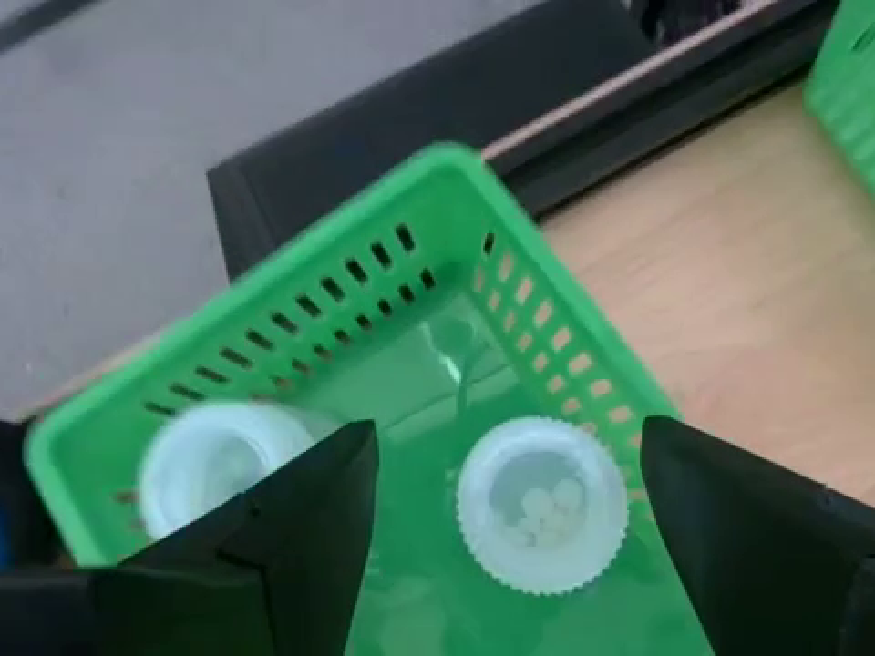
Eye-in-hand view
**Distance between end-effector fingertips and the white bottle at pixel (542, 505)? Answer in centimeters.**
1.3

